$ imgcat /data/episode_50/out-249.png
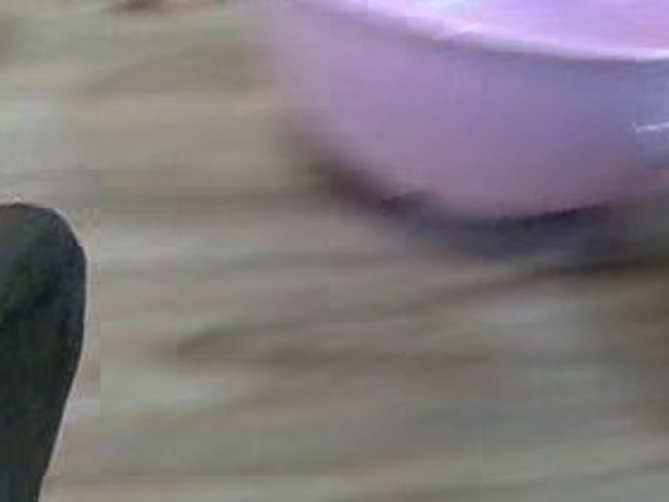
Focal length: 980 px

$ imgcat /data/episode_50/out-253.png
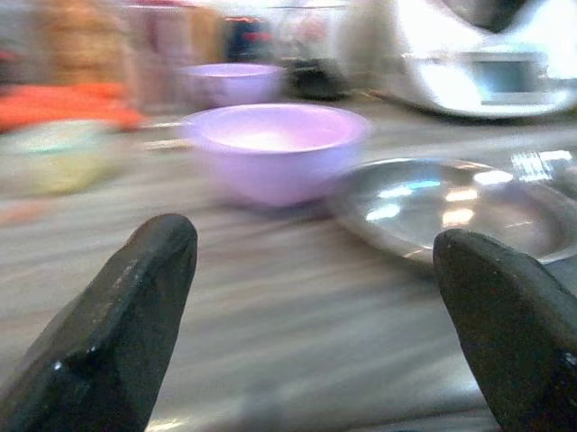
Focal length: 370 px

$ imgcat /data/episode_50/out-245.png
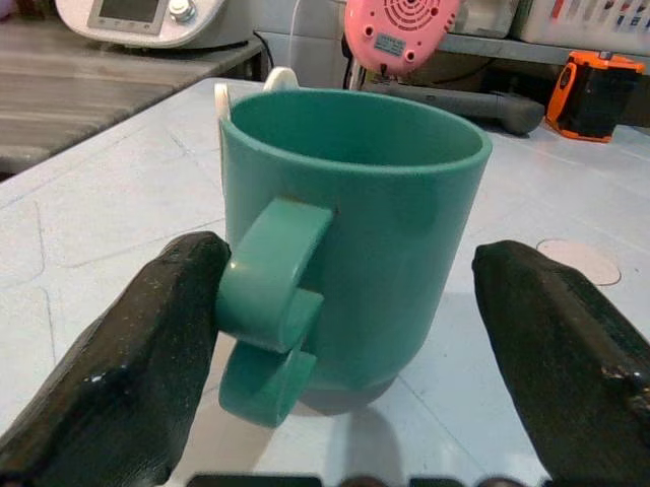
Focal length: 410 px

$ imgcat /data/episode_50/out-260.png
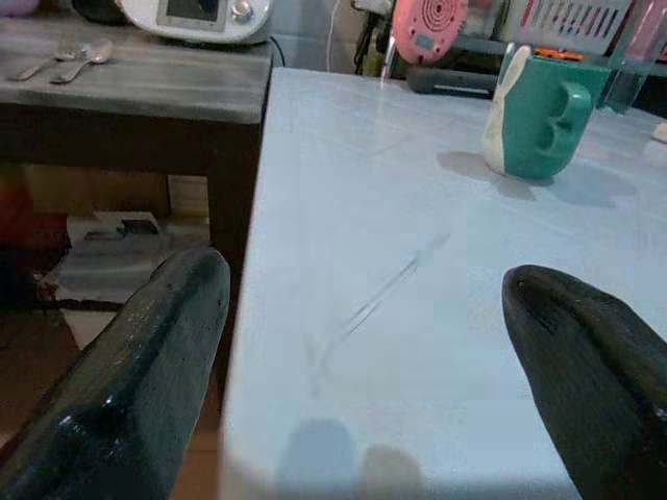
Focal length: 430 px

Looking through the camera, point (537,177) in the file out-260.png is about 37cm away.
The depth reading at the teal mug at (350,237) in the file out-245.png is 10cm.
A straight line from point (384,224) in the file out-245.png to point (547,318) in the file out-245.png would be 4cm long.
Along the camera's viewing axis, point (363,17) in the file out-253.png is 71cm out.
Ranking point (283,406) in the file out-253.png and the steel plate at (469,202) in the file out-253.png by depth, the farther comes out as the steel plate at (469,202) in the file out-253.png.
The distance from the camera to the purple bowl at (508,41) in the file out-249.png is 20cm.
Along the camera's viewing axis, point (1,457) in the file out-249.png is 8cm out.
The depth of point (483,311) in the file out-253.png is 8cm.
